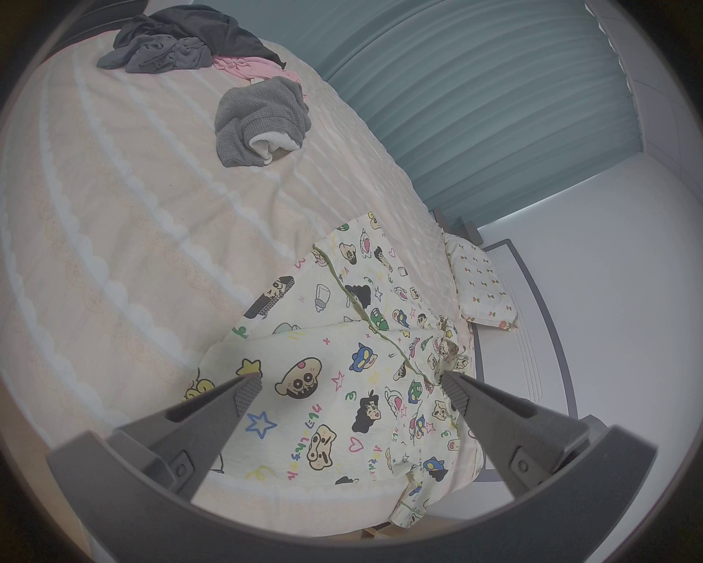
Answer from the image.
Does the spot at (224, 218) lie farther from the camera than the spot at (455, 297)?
no
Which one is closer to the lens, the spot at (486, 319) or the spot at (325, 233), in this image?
the spot at (325, 233)
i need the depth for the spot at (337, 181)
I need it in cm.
roughly 39.0 centimetres
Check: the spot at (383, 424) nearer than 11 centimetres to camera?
no
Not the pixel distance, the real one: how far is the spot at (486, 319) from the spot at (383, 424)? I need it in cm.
roughly 86.8 centimetres
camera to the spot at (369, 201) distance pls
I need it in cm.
roughly 47.4 centimetres
